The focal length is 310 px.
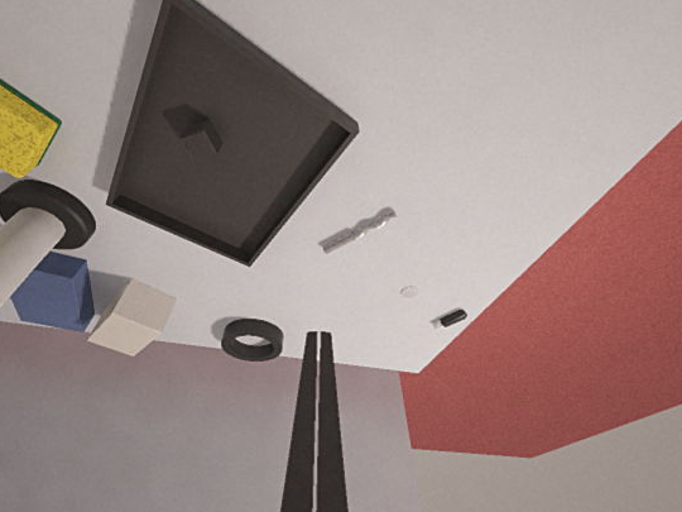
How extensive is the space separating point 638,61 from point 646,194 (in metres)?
1.727

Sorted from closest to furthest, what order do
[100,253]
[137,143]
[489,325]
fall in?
[137,143] < [100,253] < [489,325]

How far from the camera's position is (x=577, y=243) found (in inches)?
68.81

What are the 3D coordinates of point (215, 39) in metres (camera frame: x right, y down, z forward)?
(-0.100, -0.171, 0.236)

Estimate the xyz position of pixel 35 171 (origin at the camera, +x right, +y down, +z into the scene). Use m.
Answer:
(-0.325, -0.090, 0.313)

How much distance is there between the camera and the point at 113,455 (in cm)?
52.1

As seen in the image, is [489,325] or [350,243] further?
[489,325]

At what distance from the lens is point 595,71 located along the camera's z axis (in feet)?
0.888

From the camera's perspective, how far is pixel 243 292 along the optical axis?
0.469 m

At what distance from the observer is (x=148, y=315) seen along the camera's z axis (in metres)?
0.430

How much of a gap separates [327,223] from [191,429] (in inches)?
19.31

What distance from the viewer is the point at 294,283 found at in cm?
45.8

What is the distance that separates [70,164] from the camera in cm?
30.9

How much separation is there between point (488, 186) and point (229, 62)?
284mm

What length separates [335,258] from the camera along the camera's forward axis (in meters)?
0.423

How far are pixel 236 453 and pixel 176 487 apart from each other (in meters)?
0.103
